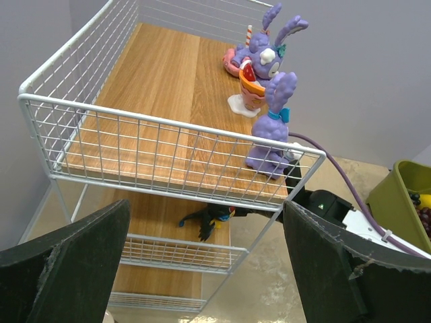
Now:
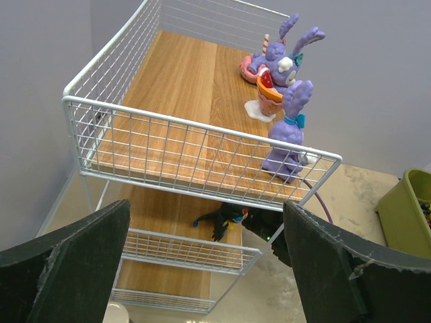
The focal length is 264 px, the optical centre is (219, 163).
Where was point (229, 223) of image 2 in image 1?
[216, 222]
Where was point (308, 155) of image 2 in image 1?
[291, 151]
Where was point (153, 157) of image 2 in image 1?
[128, 158]
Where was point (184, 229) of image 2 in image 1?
[170, 229]
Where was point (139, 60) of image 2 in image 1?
[116, 54]
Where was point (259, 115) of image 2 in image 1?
[243, 110]
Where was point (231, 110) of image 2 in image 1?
[214, 105]
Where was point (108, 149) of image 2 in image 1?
[80, 151]
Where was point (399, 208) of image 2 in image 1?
[390, 199]
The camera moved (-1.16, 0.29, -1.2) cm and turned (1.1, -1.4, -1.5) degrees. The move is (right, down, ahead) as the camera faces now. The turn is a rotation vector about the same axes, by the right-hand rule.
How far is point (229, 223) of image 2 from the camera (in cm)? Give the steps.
In image 1: (216, 222)
Lens distortion: small
Without the rotation = (216, 222) rotated by (-1.1, 1.4, 1.5) degrees = (221, 227)
Shift in x = 221 - 229 = -8 px, too small to triangulate
Depth by eye ≈ 38.3 cm
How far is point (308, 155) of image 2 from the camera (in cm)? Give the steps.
In image 1: (291, 151)
Lens distortion: small
Without the rotation = (291, 151) rotated by (-1.1, 1.4, 1.5) degrees = (298, 158)
Shift in x = 298 - 308 = -10 px
Pixels from centre = 298 - 219 = 79 px
Depth = (focal length × move right - pixels from centre × move ahead) / shift = (264 × (-1.16) - 79 × (-1.2)) / (-10) = (-306.24 - (-94.8)) / (-10) = -211.44 / (-10) = 21.1 cm
